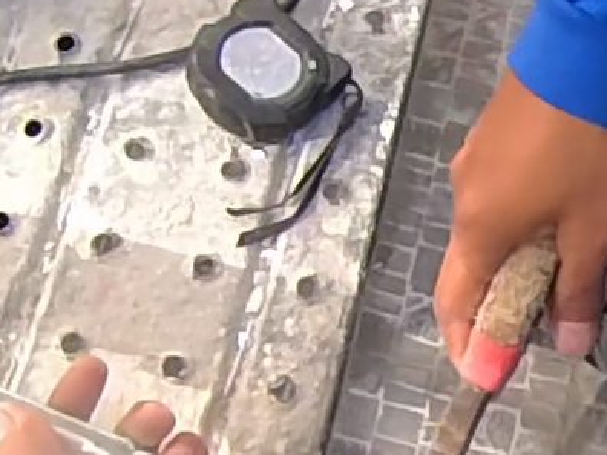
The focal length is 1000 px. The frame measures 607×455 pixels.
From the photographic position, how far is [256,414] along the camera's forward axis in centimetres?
48.3

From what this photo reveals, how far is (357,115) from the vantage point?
20.36 inches

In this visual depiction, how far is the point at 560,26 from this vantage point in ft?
1.08

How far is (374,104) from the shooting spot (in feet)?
1.70

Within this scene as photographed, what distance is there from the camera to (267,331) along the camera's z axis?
1.621ft

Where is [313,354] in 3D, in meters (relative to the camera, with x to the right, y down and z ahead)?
(0.005, 0.061, 0.488)

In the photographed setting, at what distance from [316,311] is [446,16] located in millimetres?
1088

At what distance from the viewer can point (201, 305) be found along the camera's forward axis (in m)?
0.50

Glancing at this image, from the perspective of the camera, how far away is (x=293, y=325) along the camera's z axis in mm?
493

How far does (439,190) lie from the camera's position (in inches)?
56.97

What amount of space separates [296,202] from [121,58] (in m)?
0.12

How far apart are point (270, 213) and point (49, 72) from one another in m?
0.14

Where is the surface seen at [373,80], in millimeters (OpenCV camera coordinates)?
(37, -77, 521)

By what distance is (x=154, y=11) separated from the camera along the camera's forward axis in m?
0.54

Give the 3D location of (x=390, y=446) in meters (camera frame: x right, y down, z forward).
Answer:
(0.117, 0.290, 1.350)

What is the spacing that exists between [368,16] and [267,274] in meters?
0.15
